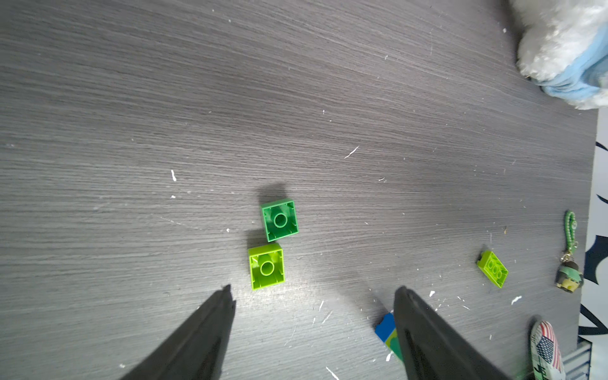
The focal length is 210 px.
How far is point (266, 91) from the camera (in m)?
0.22
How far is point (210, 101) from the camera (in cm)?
19.9
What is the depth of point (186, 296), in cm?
19.9
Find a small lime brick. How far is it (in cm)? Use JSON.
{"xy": [490, 265], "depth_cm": 35.1}
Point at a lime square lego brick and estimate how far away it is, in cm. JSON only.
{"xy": [267, 268], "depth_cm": 20.8}
